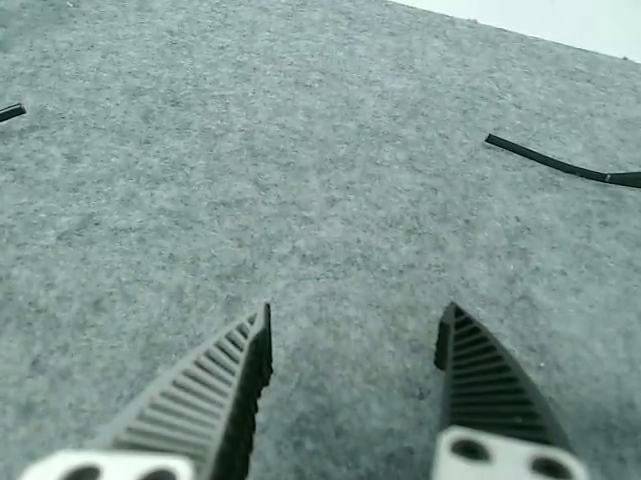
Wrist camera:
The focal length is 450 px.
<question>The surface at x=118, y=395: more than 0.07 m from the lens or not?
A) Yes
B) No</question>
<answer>A</answer>
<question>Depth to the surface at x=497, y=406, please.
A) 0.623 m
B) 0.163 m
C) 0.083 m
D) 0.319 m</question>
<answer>C</answer>
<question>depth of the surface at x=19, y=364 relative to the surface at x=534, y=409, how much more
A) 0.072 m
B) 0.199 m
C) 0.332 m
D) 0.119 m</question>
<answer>A</answer>
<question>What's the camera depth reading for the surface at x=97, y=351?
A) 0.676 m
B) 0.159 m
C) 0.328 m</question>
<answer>B</answer>
